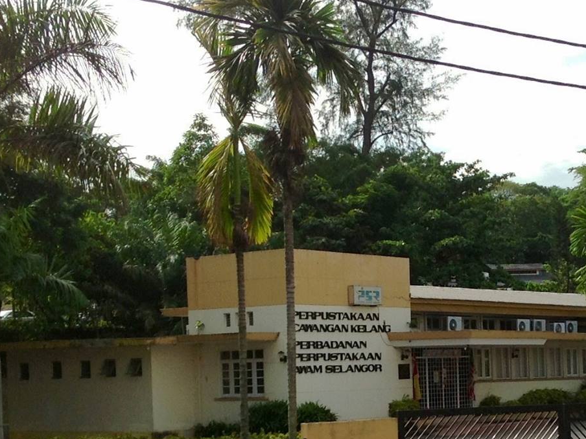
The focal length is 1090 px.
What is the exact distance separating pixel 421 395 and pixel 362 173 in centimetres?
1346

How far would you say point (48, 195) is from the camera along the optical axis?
33.1 metres

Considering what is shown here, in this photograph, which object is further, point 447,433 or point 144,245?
point 144,245

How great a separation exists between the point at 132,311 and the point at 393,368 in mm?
11158

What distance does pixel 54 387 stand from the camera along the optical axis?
3386 centimetres

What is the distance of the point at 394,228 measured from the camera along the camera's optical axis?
42.7 m

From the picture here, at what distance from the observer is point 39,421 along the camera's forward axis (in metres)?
34.3

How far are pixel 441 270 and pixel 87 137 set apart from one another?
2909 cm

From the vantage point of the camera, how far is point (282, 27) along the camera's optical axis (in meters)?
15.6

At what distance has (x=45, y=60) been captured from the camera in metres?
15.6

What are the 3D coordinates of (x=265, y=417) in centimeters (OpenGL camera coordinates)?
(-69, -507, -2811)

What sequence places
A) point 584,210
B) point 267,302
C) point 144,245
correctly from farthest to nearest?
point 144,245, point 267,302, point 584,210

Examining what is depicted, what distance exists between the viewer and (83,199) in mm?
32096

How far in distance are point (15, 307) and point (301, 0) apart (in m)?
22.7

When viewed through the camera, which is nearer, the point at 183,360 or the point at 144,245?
the point at 183,360

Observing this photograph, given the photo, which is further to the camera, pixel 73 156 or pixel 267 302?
pixel 267 302

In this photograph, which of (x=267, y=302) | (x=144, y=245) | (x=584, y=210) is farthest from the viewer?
(x=144, y=245)

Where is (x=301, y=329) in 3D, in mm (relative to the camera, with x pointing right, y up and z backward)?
(220, -2869, -28623)

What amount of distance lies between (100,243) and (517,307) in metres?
14.3

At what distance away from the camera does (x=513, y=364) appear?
35.3 metres

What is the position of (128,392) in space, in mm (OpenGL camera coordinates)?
(-4525, -4794, -30840)

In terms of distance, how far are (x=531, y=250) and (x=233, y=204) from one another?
5833 centimetres

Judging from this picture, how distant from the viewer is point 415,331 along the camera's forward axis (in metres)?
31.0
